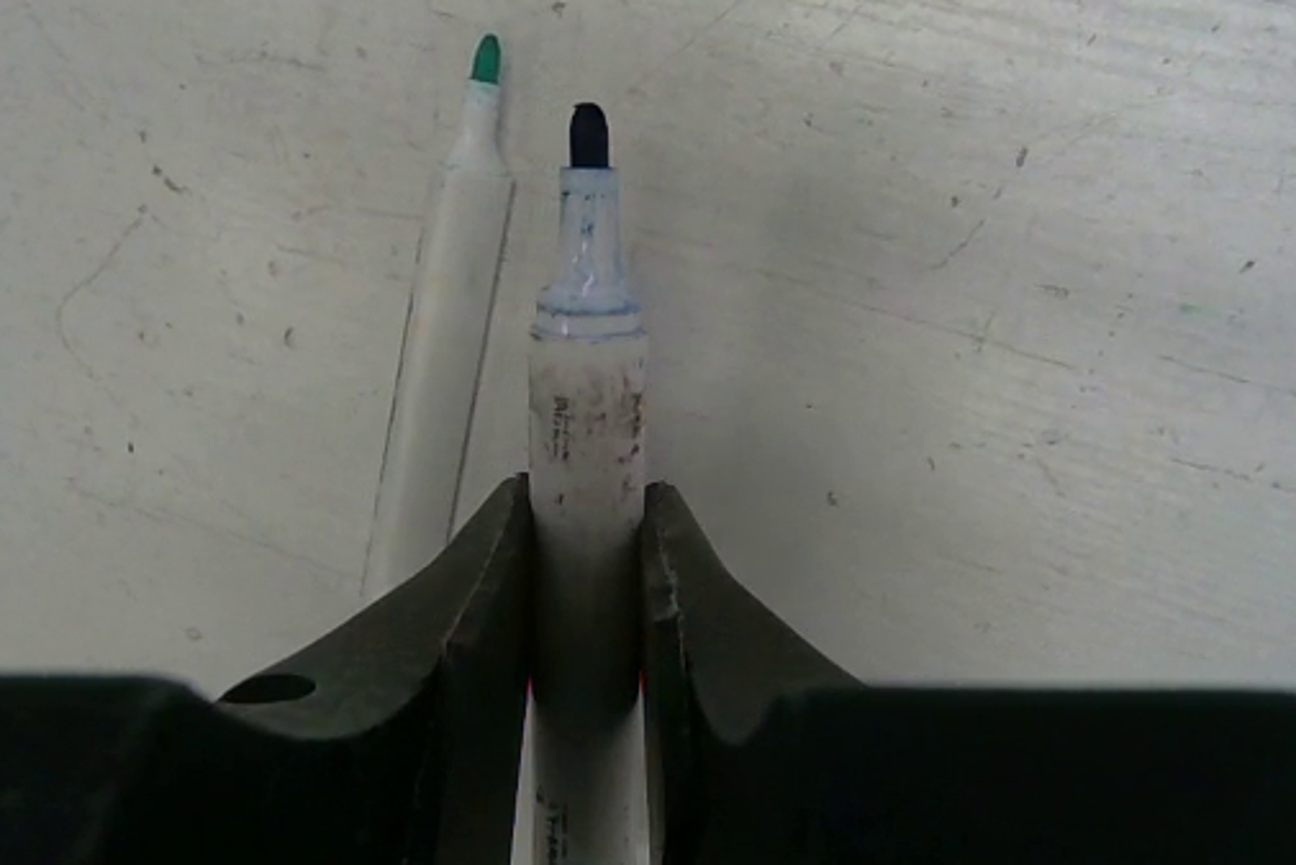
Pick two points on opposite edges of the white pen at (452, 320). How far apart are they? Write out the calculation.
Physical size ≈ 1.2 cm
Edge pixels: (409, 313), (485, 326)
Size in pixels = √((485 − 409)² + (326 − 313)²) = 77 px
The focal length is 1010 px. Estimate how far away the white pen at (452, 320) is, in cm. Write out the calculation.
Distance = focal length × physical size / size in pixels = 1010 × 1.2 / 77 = 15.7 cm
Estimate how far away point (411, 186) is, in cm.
16.2
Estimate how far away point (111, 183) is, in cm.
17.3
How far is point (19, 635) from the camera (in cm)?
20.5
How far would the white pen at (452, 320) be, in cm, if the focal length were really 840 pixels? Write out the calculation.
Distance = focal length × physical size / size in pixels = 840 × 1.2 / 77 = 13.1 cm
